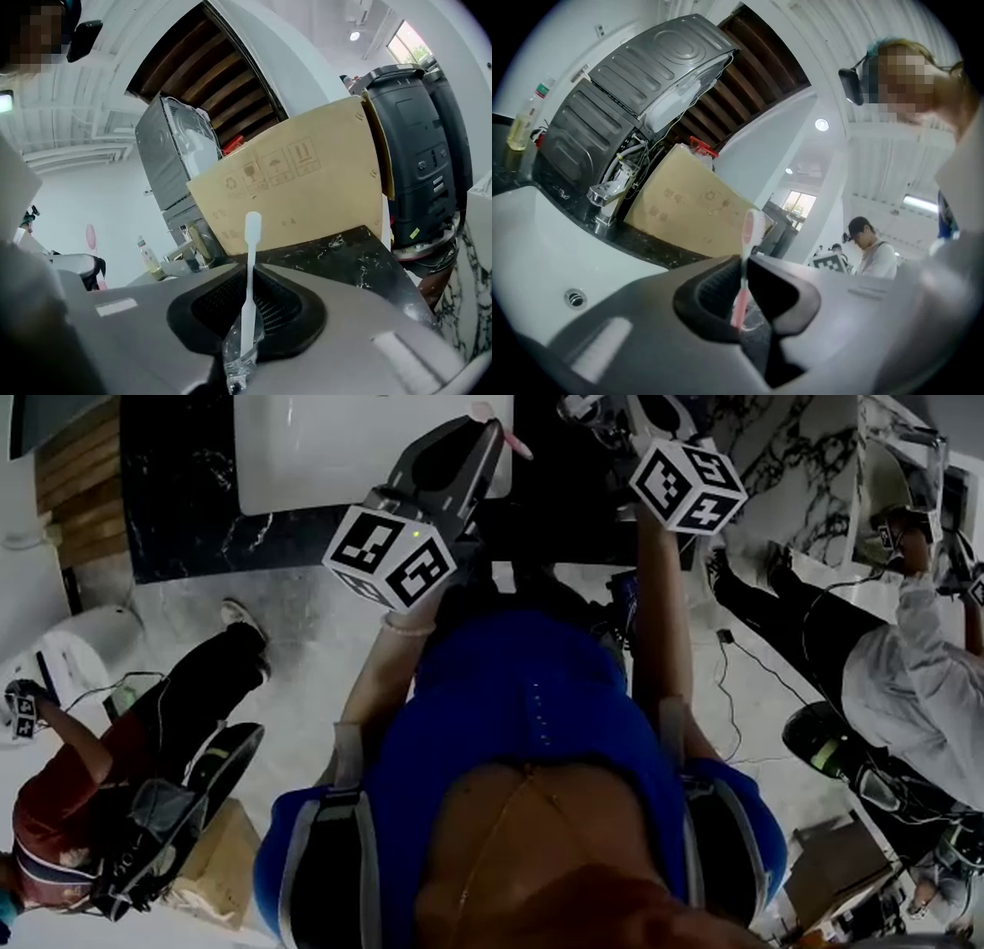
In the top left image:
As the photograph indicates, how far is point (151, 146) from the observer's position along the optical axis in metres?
0.829

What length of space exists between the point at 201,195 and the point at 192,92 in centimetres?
170.0

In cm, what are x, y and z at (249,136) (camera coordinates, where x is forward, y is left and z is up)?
(208.5, -5.3, 106.2)

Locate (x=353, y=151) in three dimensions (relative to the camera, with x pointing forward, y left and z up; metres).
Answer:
(0.203, -0.222, 0.097)

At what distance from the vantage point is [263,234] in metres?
0.347

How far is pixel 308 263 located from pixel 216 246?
13.23 inches

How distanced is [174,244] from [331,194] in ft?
9.167

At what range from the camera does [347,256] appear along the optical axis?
0.193m

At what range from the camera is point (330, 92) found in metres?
0.345

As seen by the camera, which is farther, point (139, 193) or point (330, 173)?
point (139, 193)

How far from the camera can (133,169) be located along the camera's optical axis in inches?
79.47

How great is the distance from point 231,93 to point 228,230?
1752 mm

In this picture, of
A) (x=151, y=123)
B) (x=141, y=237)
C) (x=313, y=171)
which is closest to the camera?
(x=313, y=171)

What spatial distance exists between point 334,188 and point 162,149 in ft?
3.350

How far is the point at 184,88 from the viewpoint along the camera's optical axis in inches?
49.45

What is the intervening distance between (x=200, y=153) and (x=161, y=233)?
2.114 meters

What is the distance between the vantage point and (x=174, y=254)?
1.083 ft

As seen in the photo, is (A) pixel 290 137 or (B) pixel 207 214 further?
(B) pixel 207 214

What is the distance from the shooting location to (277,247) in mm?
348

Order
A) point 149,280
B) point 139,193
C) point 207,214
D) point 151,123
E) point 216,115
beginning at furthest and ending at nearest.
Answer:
point 139,193
point 216,115
point 151,123
point 149,280
point 207,214

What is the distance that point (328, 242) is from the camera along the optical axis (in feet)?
0.845

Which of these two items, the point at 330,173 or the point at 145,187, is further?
the point at 145,187

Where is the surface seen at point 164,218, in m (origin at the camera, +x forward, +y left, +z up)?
(0.977, 0.697, -0.181)
